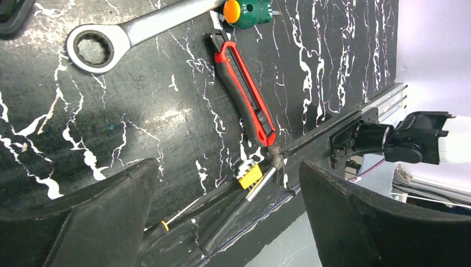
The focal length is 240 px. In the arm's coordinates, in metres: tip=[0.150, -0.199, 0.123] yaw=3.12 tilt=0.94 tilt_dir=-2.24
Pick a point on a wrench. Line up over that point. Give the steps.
Wrench: pixel (95, 49)
Where the gripper would land: (155, 138)
Error right in the image ≈ -0.047 m
Error up in the image ≈ 0.077 m
Image right, in the arm's axes = (cos(yaw), sin(yaw)) = (cos(3.12), sin(3.12)) = (-1.000, 0.022)
Image up, in the arm's axes = (-sin(yaw), cos(yaw)) = (-0.022, -1.000)
Move = error right * image right + error up * image up = -0.047 * (-1.000, 0.022) + 0.077 * (-0.022, -1.000) = (0.045, -0.078) m
New position = tip + move = (0.150, -0.199) + (0.045, -0.078) = (0.195, -0.277) m
Distance to move = sqrt(0.045^2 + (-0.078)^2) = 0.090 m
Lined up before moving (within 0.02 m)? 0.090 >= 0.02, so no
